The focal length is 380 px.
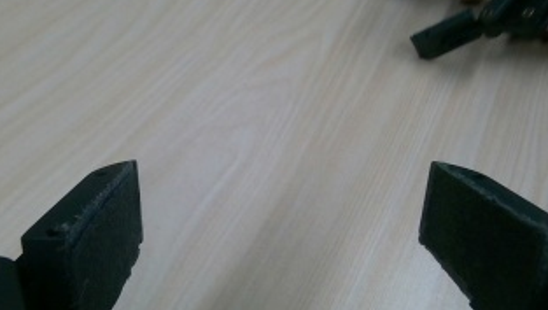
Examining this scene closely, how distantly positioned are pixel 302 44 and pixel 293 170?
10.9cm

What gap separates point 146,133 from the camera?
0.220 metres

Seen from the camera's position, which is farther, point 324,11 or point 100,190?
point 324,11

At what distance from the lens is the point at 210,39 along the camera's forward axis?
0.891 ft

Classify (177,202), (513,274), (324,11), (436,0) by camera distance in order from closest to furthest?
(513,274) → (177,202) → (324,11) → (436,0)

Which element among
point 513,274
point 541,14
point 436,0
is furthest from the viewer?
point 436,0

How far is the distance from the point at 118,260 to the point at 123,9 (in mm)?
254

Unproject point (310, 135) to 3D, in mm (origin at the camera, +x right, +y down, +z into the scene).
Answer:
(22, -12, 235)

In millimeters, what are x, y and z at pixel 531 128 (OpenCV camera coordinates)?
(170, -17, 262)

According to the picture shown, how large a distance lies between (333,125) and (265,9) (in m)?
0.119

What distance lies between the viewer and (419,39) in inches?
10.69

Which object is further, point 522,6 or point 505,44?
point 505,44

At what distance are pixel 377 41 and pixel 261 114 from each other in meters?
0.118

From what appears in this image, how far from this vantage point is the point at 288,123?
0.238 m

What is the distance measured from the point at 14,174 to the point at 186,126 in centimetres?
9.7

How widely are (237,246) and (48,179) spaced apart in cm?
10.9

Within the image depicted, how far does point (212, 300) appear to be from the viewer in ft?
0.572

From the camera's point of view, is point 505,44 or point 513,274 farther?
point 505,44

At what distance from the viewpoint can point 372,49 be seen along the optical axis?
0.286 meters

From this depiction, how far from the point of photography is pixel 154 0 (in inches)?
11.35

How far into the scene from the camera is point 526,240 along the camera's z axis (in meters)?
0.069

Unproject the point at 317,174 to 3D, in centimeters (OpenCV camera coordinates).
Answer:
(2.5, 1.1, 22.0)

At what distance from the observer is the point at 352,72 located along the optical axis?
270 mm
